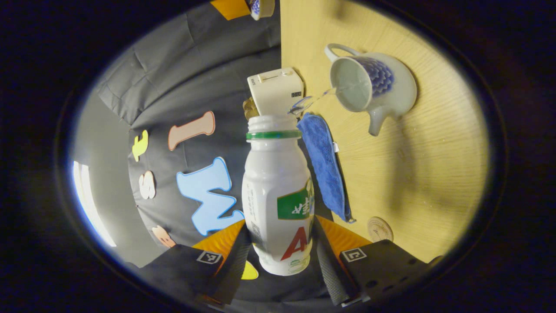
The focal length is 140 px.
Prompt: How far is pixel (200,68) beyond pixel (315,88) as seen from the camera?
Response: Around 3.2 in, I think.

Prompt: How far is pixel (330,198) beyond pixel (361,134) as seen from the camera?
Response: Around 8.4 in, I think.

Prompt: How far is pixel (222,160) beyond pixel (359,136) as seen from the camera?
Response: Around 12.9 in, I think.

